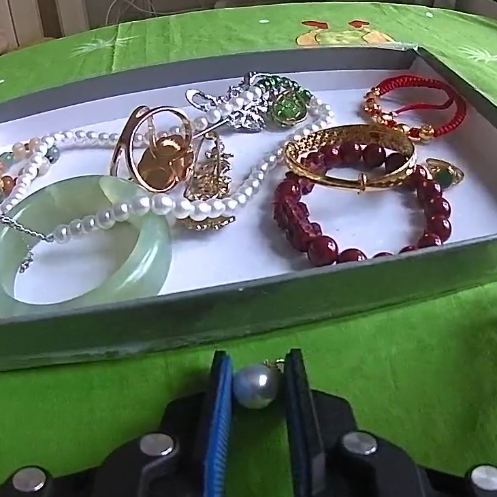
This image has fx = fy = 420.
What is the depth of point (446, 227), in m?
0.16
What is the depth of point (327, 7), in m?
0.42
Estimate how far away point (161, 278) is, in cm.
14.6
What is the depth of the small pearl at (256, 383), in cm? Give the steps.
Real span ≈ 1.4 cm
Edge pixels: (254, 364), (259, 409)
Apparent span = √((259 - 254)² + (409 - 364)²) = 45 px
Distance from the camera = focal length × real span / apparent span = 420 × 1.4 / 45 = 13.1 cm
